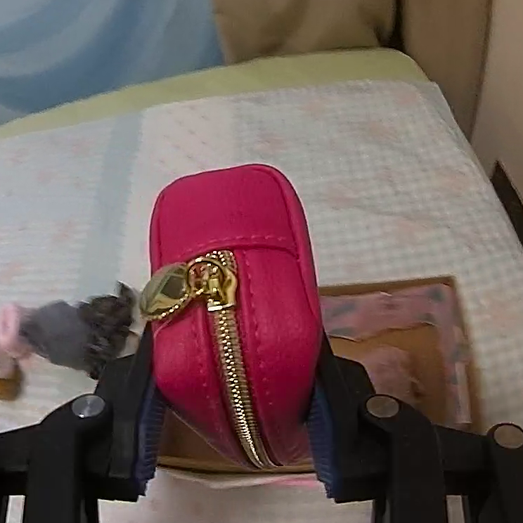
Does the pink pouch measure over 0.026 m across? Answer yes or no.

Yes.

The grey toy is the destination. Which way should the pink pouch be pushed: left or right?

Left.

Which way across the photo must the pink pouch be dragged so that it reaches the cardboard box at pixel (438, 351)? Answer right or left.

Right.

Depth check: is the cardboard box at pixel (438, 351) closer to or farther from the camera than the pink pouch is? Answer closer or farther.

Farther.

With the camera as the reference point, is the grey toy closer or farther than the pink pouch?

Farther.

